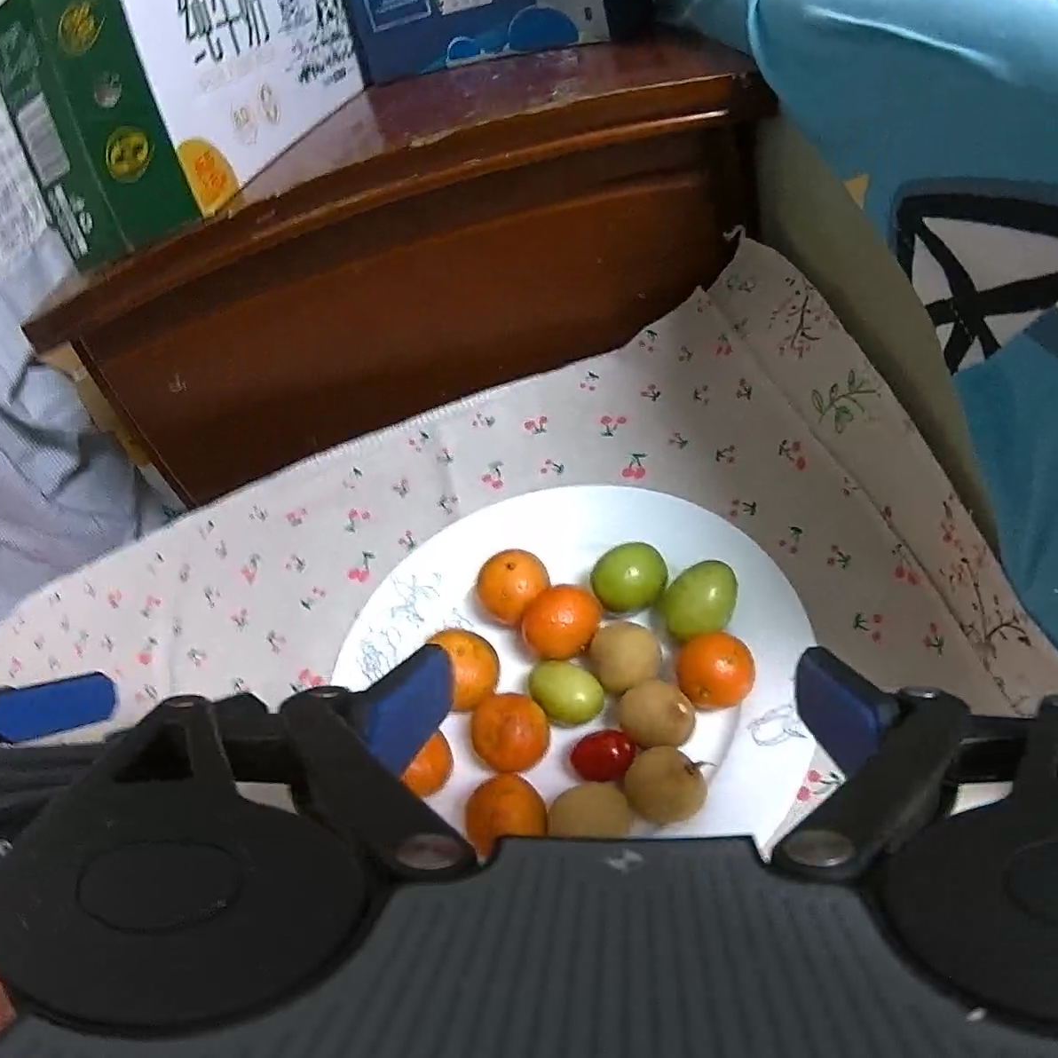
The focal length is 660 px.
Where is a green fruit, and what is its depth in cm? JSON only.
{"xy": [629, 575], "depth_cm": 26.7}
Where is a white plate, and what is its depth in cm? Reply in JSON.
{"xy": [757, 747], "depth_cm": 22.8}
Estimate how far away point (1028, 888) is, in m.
0.045
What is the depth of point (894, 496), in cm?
25.0
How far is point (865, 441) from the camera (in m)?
0.262
